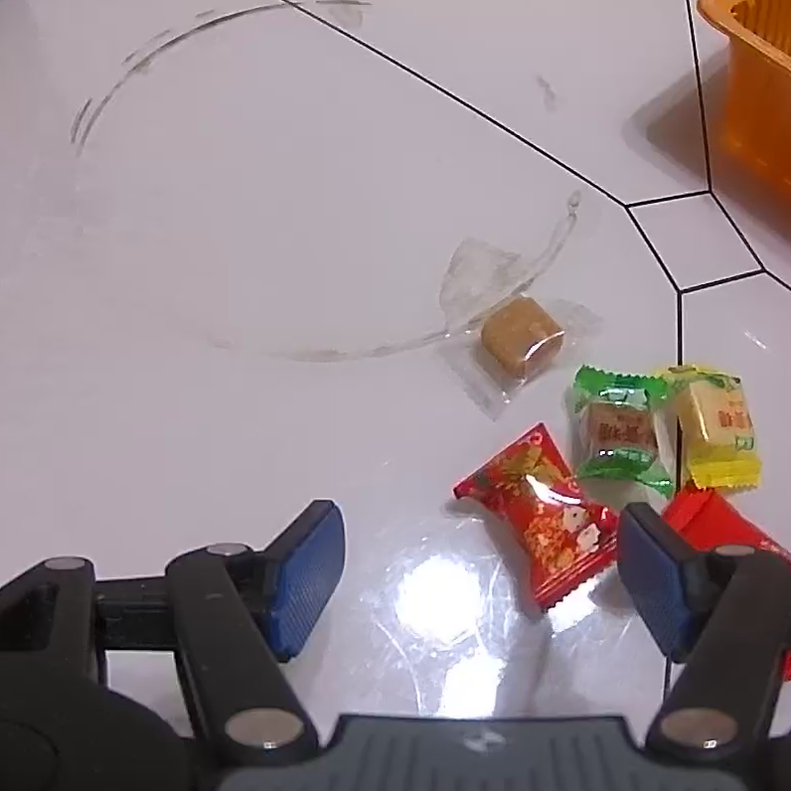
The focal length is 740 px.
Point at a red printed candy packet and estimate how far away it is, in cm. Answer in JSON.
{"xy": [527, 485], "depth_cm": 20.3}
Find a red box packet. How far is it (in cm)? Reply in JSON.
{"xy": [703, 516], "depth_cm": 21.2}
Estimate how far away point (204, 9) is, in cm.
33.5
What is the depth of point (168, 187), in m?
0.266
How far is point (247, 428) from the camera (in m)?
0.219
